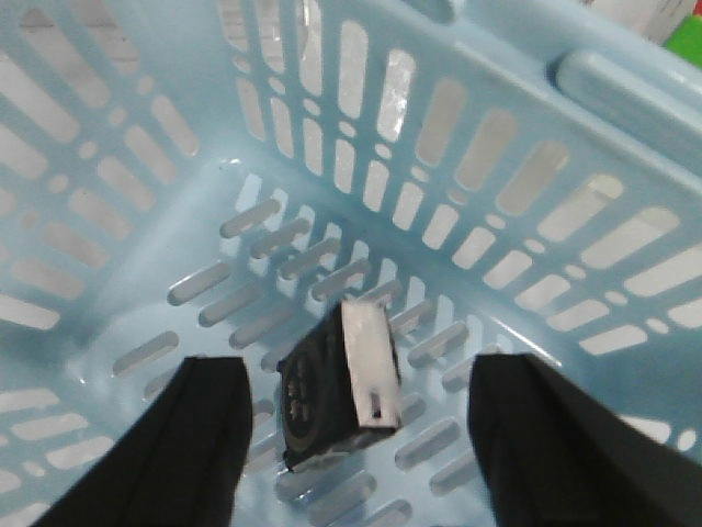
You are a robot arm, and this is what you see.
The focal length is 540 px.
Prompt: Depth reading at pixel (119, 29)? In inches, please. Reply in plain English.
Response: It's 8.1 inches away.

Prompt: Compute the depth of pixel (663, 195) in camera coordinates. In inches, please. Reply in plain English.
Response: It's 6.4 inches away.

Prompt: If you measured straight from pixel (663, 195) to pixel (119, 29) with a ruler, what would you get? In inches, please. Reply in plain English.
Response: It comes to 7.8 inches.

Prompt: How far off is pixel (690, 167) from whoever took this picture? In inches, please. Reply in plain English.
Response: Depth: 6.0 inches.

